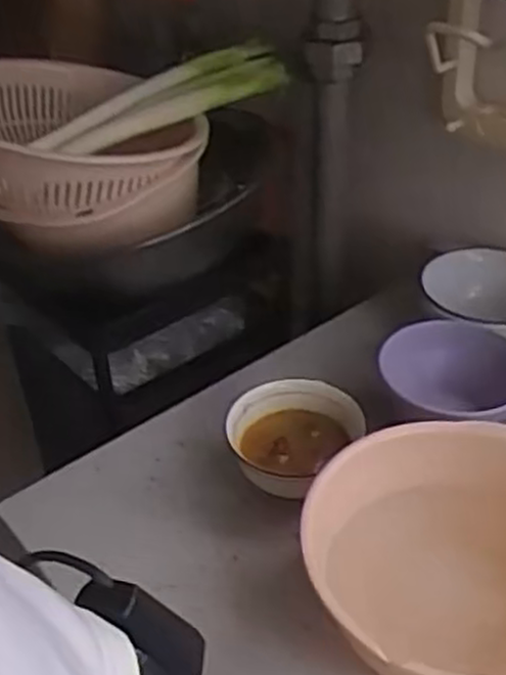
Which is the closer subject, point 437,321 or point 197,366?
point 437,321

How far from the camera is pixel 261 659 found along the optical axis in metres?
0.588

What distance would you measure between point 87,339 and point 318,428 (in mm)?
252

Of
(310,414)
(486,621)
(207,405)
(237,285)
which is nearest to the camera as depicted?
(486,621)

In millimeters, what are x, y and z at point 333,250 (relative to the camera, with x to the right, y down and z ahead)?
(99, -107, 975)

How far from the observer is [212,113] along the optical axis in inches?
34.68

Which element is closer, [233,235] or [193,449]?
[193,449]

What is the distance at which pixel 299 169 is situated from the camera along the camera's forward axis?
927mm

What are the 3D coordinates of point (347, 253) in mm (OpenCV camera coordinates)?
(114, -102, 971)

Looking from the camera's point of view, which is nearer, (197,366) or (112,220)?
(112,220)

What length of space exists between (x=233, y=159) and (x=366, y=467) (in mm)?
453

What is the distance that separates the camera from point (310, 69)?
84.0cm

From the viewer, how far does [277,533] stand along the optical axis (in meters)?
0.678

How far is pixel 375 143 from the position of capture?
2.902ft

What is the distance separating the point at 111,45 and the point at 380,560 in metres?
0.970

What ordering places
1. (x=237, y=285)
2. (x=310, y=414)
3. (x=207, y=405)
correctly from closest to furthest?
(x=310, y=414)
(x=207, y=405)
(x=237, y=285)

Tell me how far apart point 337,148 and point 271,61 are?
119 millimetres

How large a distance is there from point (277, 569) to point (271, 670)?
8.9 centimetres

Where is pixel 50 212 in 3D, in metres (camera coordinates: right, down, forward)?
(-0.190, -0.117, 0.744)

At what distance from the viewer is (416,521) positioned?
64.1cm

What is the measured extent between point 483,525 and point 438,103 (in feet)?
1.412

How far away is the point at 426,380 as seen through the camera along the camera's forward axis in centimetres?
75.7

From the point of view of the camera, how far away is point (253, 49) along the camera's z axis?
890mm
